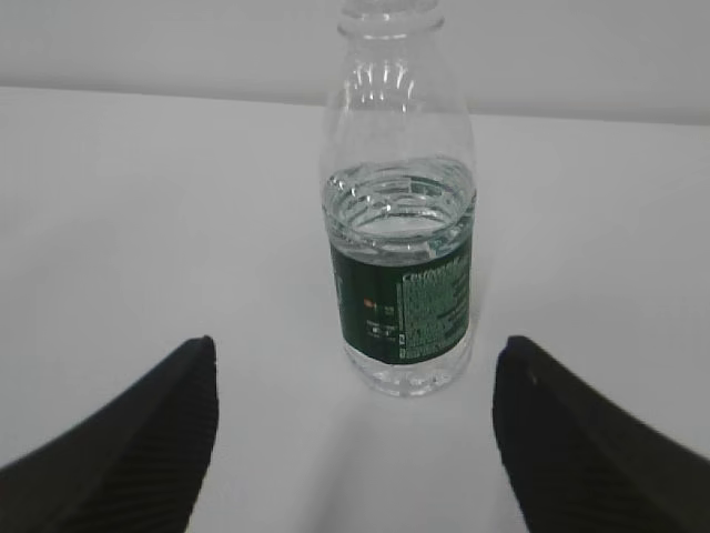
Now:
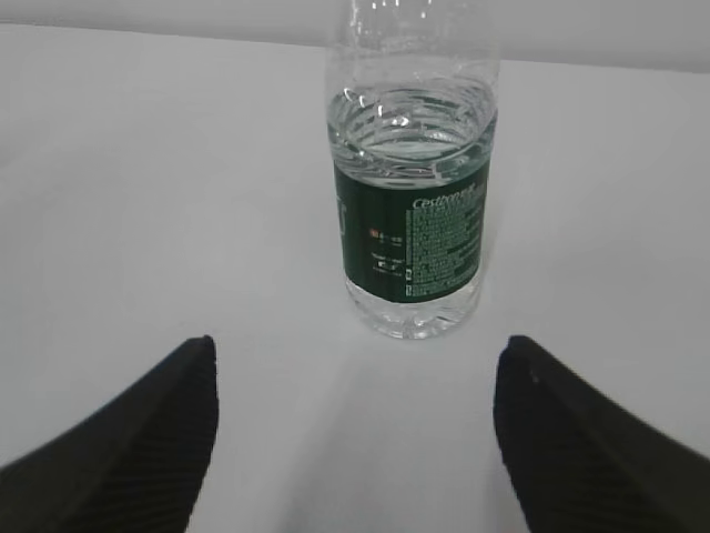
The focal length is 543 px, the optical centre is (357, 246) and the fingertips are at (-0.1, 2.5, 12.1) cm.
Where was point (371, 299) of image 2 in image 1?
[367, 361]
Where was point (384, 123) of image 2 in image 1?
[374, 202]
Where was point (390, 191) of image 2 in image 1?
[380, 267]
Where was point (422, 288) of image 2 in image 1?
[415, 350]
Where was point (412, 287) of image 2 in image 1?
[405, 350]
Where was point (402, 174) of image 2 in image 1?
[391, 252]
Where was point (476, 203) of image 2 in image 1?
[461, 273]
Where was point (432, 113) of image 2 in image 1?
[417, 194]
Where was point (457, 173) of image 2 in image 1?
[442, 248]
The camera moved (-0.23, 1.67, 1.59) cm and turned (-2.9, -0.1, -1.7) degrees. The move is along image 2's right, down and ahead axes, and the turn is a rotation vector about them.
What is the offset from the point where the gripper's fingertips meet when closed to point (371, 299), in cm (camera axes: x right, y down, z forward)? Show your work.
In image 1: (367, 361)
Lens distortion: small
With the camera's turn undone = (367, 361) rotated by (2.9, 0.1, 1.7) degrees = (365, 333)
Shift in y = 333 − 299 = 34 px
Pixels from centre = 333 − 246 = 87 px
Depth = (focal length × move down − pixels from centre × move ahead) / shift = (543 × 1.67 − 87 × 1.59) / 34 = (906.81 − 138.33) / 34 = 768.48 / 34 = 22.6 cm
Right of the camera = (x − centre x) × depth / focal length = (371 − 357) × 22.6 / 543 = 0.6 cm
Down from the camera = (y − centre y) × depth / focal length = (299 − 246) × 22.6 / 543 = 2.2 cm
Offset = (right, down, depth) − fingertips = (0.6, 2.2, 22.6) − (-0.1, 2.5, 12.1) = (0.7, -0.3, 10.5) cm
Between the fingers? no
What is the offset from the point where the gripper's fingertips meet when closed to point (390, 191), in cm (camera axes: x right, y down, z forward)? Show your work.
In image 1: (380, 267)
Lens distortion: small
With the camera's turn undone = (380, 267) rotated by (2.9, 0.1, 1.7) degrees = (381, 240)
Shift in y = 240 − 191 = 49 px
Pixels from centre = 240 − 246 = -6 px
Depth = (focal length × move down − pixels from centre × move ahead) / shift = (543 × 1.67 − (-6) × 1.59) / 49 = (906.81 − (-9.54)) / 49 = 916.35 / 49 = 18.7 cm
Right of the camera = (x − centre x) × depth / focal length = (390 − 357) × 18.7 / 543 = 1.1 cm
Down from the camera = (y − centre y) × depth / focal length = (191 − 246) × 18.7 / 543 = -1.9 cm
Offset = (right, down, depth) − fingertips = (1.1, -1.9, 18.7) − (-0.1, 2.5, 12.1) = (1.2, -4.4, 6.6) cm
Between the fingers? no
